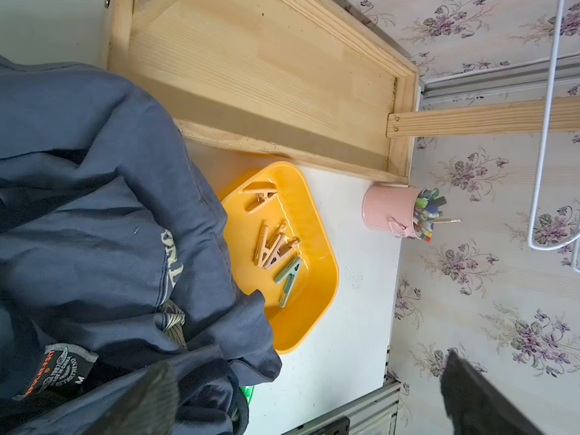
1. gap between jaw tips and the mint-green clothespin at (288, 272)? Answer in centimetres. Format: JSON
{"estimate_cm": 42.4}
